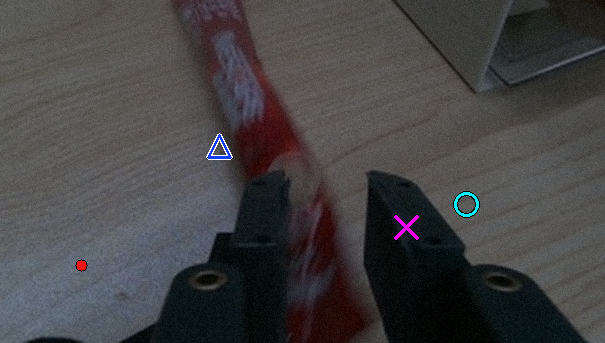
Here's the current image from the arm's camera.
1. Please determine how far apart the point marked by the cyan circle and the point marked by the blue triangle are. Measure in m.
around 0.083m
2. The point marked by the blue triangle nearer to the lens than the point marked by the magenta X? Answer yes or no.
no
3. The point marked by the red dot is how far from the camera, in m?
around 0.117m
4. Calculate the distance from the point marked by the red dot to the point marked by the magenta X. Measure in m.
around 0.086m
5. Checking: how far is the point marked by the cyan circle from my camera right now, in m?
around 0.149m
